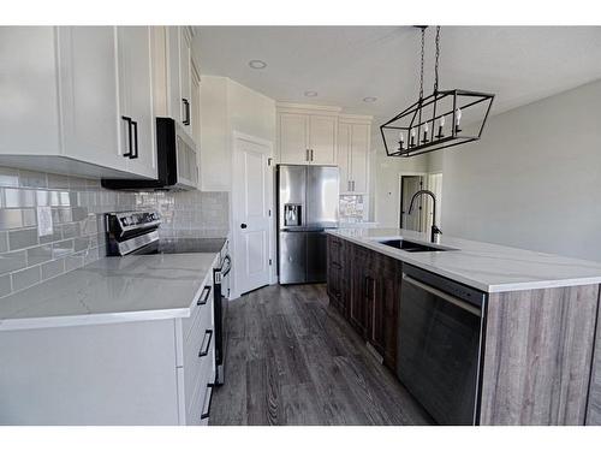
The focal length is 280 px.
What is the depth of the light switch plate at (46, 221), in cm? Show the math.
Edge pixels: (43, 206), (46, 236)
Real size ≈ 12.5 cm
Size in pixels = √((46 − 43)² + (236 − 206)²) = 30 px
Distance from the camera = focal length × real size ÷ size in pixels = 280 × 12.5 ÷ 30 = 116.7 cm
